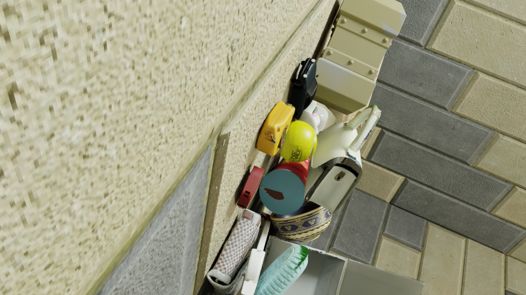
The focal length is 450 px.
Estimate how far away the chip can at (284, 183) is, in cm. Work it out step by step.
Edges: (283, 159), (283, 215)
Physical size across the view ≈ 10.7 cm
Size in pixels = 215 − 159 = 56 px
Distance from the camera = focal length × physical size ÷ size in pixels = 450 × 10.7 ÷ 56 = 86.0 cm
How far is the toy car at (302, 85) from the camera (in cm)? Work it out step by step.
Edges: (308, 57), (298, 119)
Physical size across the view ≈ 9.1 cm
Size in pixels = √((308 − 298)² + (119 − 57)²) = 63 px
Distance from the camera = focal length × physical size ÷ size in pixels = 450 × 9.1 ÷ 63 = 65.0 cm
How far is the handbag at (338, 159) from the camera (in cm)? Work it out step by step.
Edges: (365, 108), (332, 213)
Physical size across the view ≈ 17.8 cm
Size in pixels = √((365 − 332)² + (213 − 108)²) = 110 px
Distance from the camera = focal length × physical size ÷ size in pixels = 450 × 17.8 ÷ 110 = 72.8 cm
